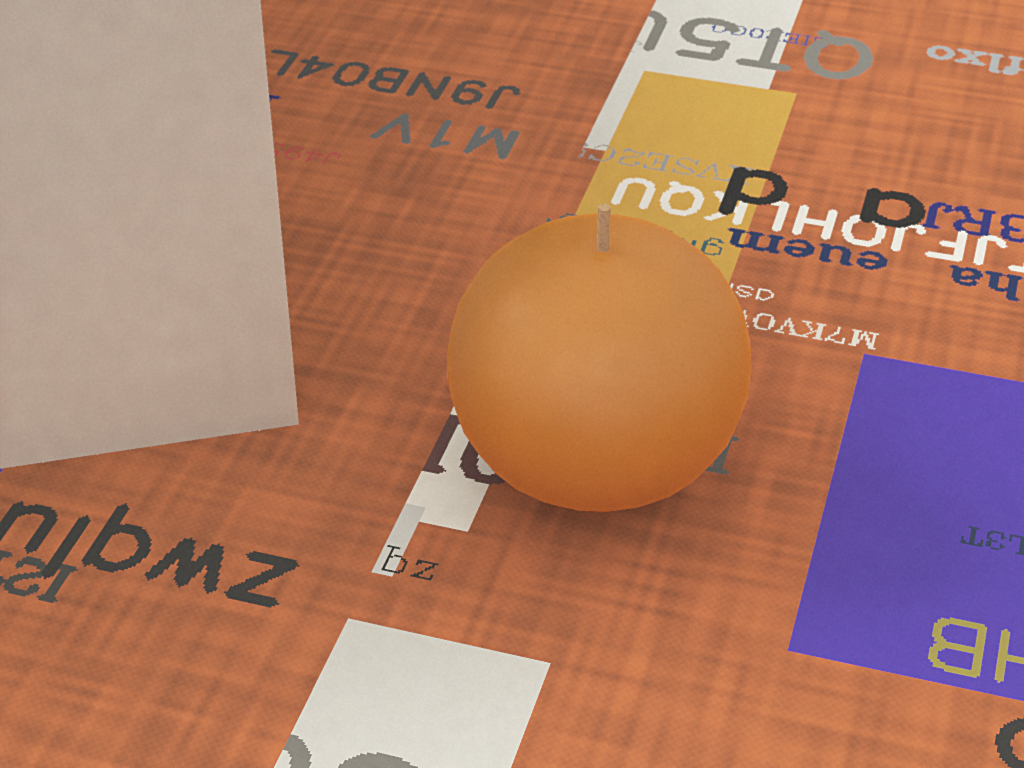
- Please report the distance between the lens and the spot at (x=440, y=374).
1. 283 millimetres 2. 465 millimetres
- 2
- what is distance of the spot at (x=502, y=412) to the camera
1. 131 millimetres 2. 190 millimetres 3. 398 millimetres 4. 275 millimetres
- 3
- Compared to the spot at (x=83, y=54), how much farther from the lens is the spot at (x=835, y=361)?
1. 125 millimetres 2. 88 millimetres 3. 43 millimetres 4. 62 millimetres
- 2
